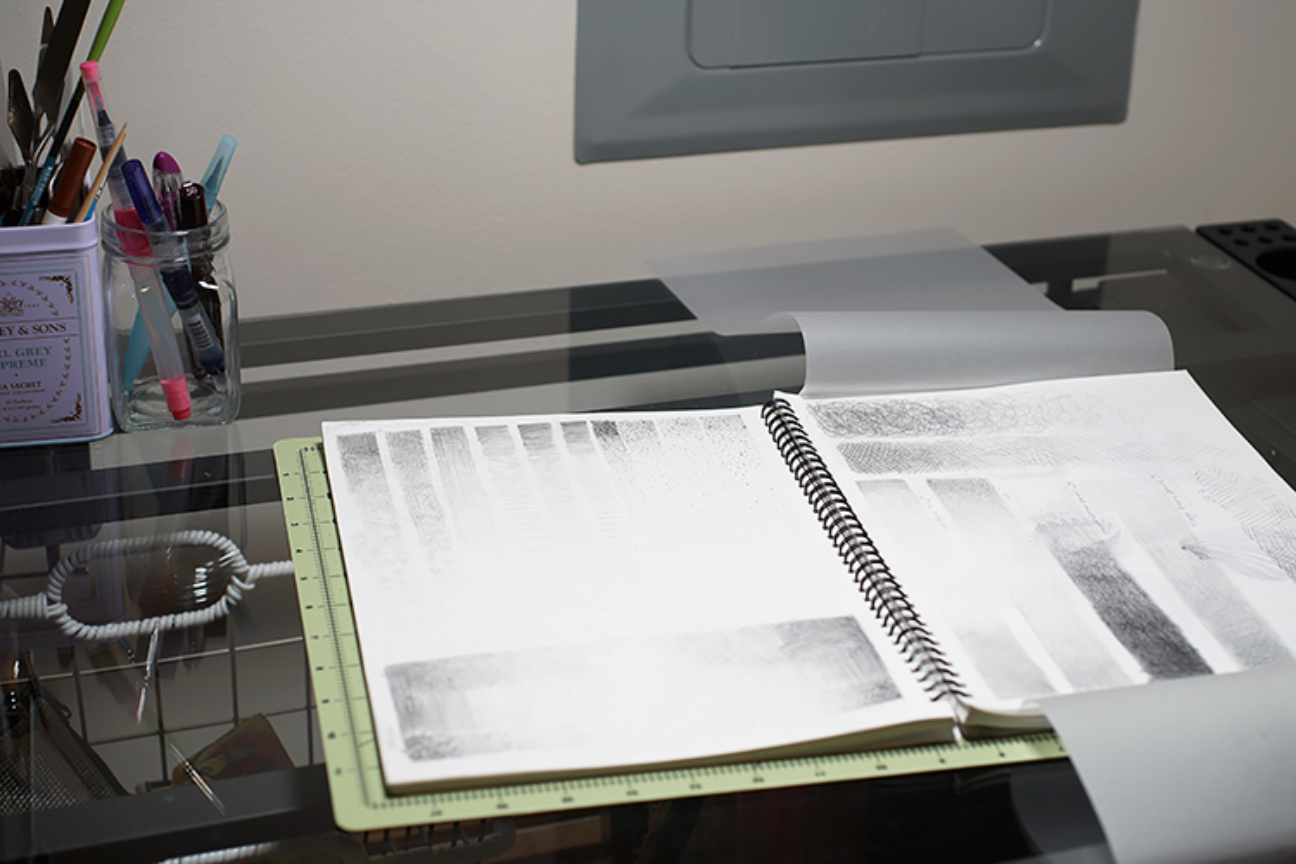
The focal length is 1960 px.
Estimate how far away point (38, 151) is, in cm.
98.3
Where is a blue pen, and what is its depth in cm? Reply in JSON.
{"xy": [175, 270], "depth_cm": 99.1}
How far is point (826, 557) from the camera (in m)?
0.917
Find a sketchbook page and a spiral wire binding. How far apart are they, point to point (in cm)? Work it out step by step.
Sketchbook page: at (593, 595), depth: about 88.4 cm
Spiral wire binding: at (861, 555), depth: about 91.0 cm
Offset across the image: about 12.4 cm
Depth offset = 91.0 - 88.4 = 2.6 cm
Straight-line distance = sqrt(offset across the image^2 + depth offset^2) = sqrt(12.4^2 + 2.6^2) = 12.7 cm
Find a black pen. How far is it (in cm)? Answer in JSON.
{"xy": [201, 260], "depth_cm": 99.8}
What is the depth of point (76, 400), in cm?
100.6
